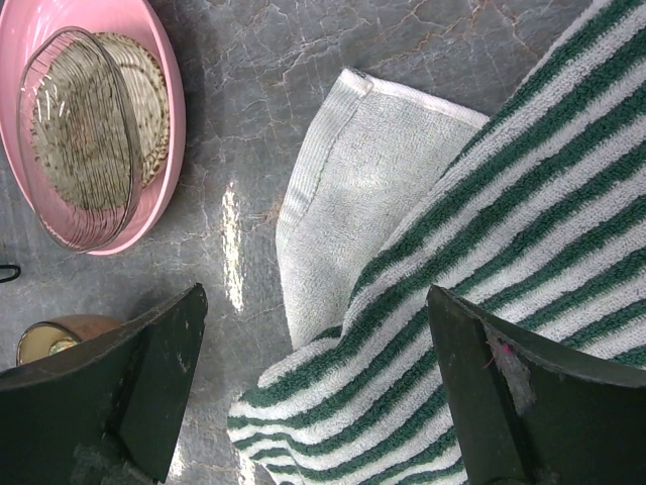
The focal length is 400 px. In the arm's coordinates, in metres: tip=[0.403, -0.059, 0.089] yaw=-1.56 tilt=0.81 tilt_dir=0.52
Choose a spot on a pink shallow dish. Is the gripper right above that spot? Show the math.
Pink shallow dish: pixel (27, 20)
Spot straight below the gripper: (356, 274)
Offset right in the image: about -0.265 m
Offset up in the image: about 0.157 m
Image right, in the arm's axes = (cos(yaw), sin(yaw)) = (cos(-1.56), sin(-1.56)) = (0.011, -1.000)
Image up, in the arm's axes = (-sin(yaw), cos(yaw)) = (1.000, 0.011)
Move = offset right * image right + offset up * image up = -0.265 * (0.011, -1.000) + 0.157 * (1.000, 0.011) = (0.154, 0.267) m
New position = tip + move = (0.403, -0.059) + (0.154, 0.267) = (0.557, 0.208) m
Distance to move = sqrt(0.154^2 + 0.267^2) = 0.308 m
Lined up (within 0.02 m)? 0.308 >= 0.02, so no
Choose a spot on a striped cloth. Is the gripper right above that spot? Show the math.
Striped cloth: pixel (530, 226)
Spot straight below the gripper: (356, 274)
Offset right in the image: about 0.071 m
Offset up in the image: about 0.024 m
Image right, in the arm's axes = (cos(yaw), sin(yaw)) = (cos(-1.56), sin(-1.56)) = (0.011, -1.000)
Image up, in the arm's axes = (-sin(yaw), cos(yaw)) = (1.000, 0.011)
Move = offset right * image right + offset up * image up = 0.071 * (0.011, -1.000) + 0.024 * (1.000, 0.011) = (0.025, -0.071) m
New position = tip + move = (0.403, -0.059) + (0.025, -0.071) = (0.428, -0.130) m
Distance to move = sqrt(0.025^2 + (-0.071)^2) = 0.075 m
Lined up (within 0.02 m)? 0.075 >= 0.02, so no
